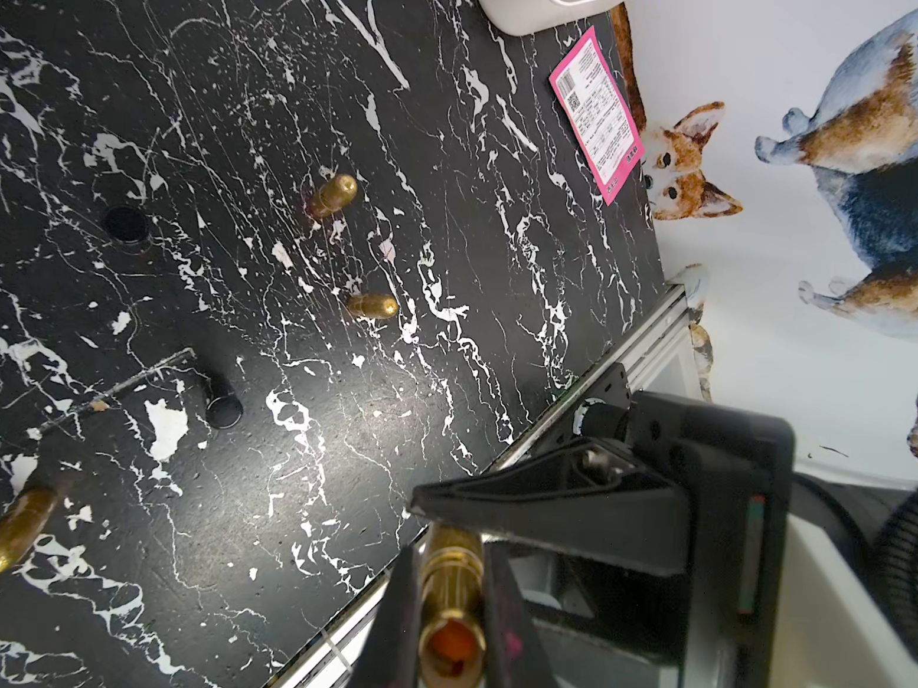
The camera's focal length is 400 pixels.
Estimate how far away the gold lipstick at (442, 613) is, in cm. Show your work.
Actual size ≈ 1.0 cm
Opposite edges: (422, 613), (477, 614)
Size in pixels = sqrt((477 - 422)^2 + (614 - 613)^2) = 55 px
Distance from the camera = focal length * actual size / size in pixels = 400 * 1.0 / 55 = 7.3 cm
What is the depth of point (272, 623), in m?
0.34
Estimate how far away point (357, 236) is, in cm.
34.9
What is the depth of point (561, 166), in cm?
48.0
